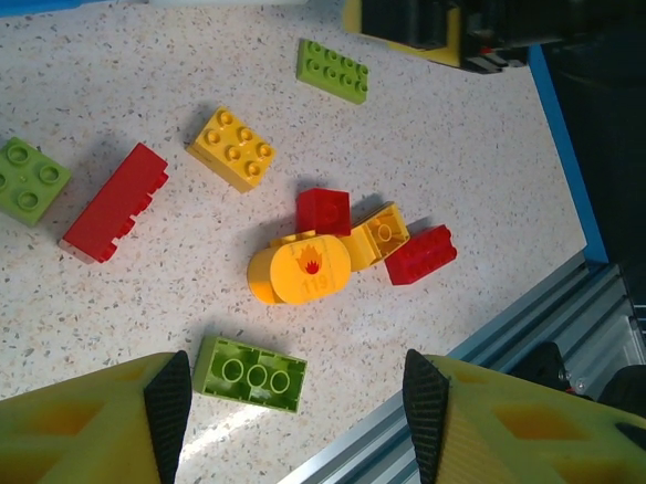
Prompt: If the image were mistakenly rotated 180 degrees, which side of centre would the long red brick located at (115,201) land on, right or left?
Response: Right.

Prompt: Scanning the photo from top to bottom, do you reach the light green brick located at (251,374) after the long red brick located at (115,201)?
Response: Yes.

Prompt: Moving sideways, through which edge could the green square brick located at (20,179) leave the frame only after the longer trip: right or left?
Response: Right.

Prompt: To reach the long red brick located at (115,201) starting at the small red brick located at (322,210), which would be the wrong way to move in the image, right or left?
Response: Right.

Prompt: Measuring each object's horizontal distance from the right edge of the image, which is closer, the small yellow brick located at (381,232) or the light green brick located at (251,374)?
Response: The small yellow brick.

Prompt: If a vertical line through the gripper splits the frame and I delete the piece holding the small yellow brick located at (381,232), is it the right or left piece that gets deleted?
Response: Right.

